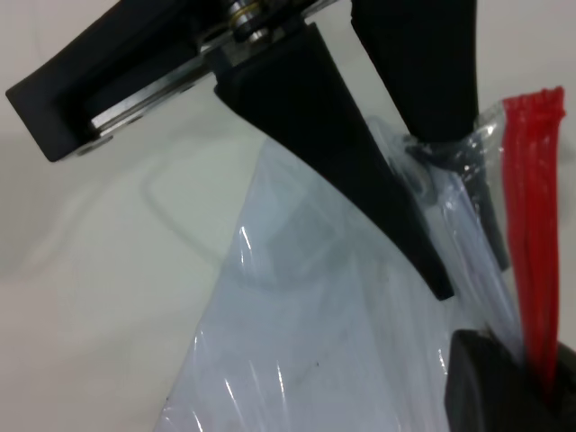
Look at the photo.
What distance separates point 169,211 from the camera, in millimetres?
approx. 327mm
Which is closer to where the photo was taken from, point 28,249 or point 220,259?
point 220,259
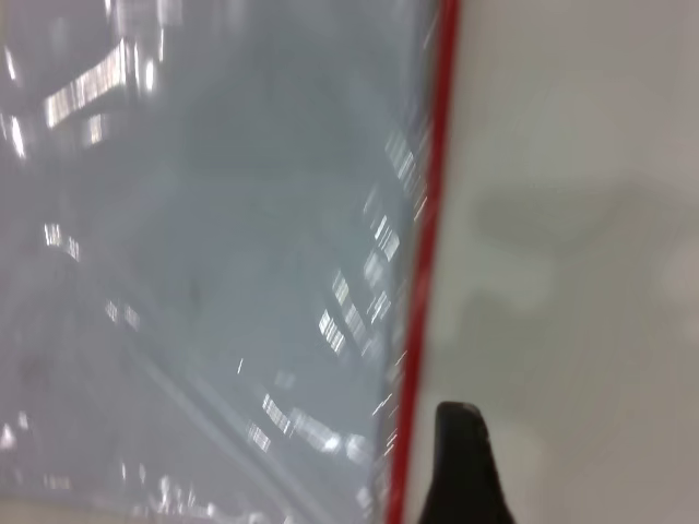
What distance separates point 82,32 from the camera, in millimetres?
approx. 338mm
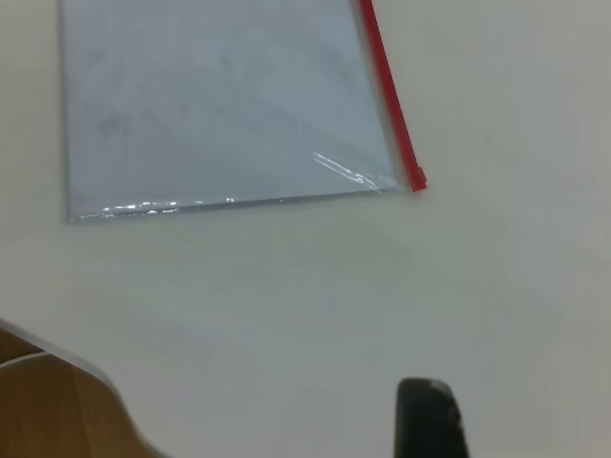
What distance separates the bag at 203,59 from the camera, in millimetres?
approx. 589mm
